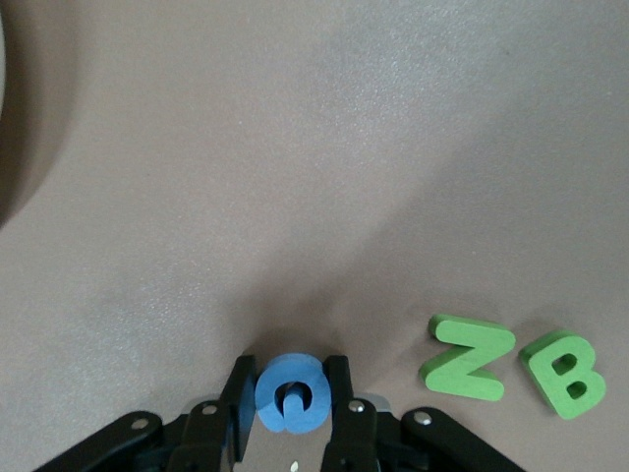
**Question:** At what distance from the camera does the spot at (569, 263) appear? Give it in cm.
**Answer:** 15.4 centimetres

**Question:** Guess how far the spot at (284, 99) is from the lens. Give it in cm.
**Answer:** 14.9 centimetres

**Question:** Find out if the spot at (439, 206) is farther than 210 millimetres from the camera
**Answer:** No

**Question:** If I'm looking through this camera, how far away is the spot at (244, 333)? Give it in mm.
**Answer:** 157 millimetres

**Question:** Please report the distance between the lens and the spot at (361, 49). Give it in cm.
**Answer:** 14.7 centimetres

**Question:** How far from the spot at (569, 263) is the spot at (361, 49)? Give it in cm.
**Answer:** 12.0 centimetres

